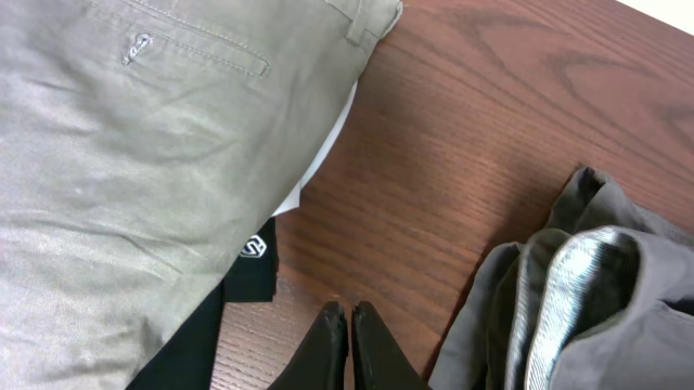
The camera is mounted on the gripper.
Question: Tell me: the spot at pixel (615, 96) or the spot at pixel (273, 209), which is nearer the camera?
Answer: The spot at pixel (273, 209) is closer.

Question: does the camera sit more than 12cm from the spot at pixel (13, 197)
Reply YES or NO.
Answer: YES

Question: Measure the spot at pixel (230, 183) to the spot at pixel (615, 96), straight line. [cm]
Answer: approx 32.8cm

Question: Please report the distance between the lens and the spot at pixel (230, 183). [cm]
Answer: Maybe 19.6cm.

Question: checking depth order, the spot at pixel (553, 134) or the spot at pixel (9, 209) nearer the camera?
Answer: Going with the spot at pixel (9, 209).

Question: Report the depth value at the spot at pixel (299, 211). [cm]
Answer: It's roughly 23.4cm from the lens.

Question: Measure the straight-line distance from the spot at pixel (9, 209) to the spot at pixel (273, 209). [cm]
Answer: About 12.1cm.

